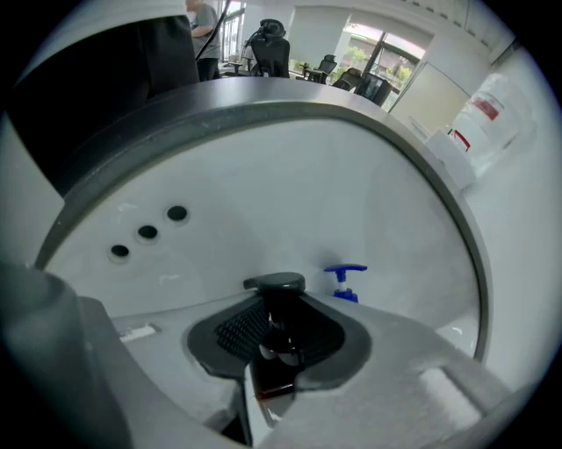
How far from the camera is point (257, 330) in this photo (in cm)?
8.1

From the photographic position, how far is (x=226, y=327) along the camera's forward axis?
0.189 ft

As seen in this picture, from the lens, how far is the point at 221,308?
7.0cm

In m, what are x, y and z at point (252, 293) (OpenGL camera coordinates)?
(-0.022, -0.053, -0.093)

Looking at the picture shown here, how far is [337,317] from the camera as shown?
62 millimetres

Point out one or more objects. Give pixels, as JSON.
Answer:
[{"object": "sink", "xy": [262, 175]}, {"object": "blue pump bottle", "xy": [345, 295]}, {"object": "upright dark bottle", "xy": [273, 283]}]

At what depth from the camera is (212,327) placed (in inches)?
2.02

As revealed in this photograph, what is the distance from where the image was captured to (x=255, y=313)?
79 mm

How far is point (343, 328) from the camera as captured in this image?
53mm

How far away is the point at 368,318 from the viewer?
57mm

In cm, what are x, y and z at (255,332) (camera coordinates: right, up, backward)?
(-1.9, -7.9, -7.9)
